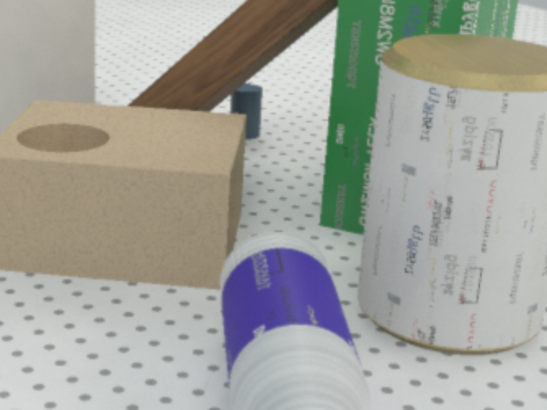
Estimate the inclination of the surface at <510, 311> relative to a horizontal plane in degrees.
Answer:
90 degrees
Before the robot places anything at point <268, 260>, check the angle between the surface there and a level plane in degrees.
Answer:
16 degrees
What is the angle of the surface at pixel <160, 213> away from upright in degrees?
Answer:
0 degrees
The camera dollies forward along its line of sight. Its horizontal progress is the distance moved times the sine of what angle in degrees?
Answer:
68 degrees
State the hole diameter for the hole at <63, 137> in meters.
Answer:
0.04 metres
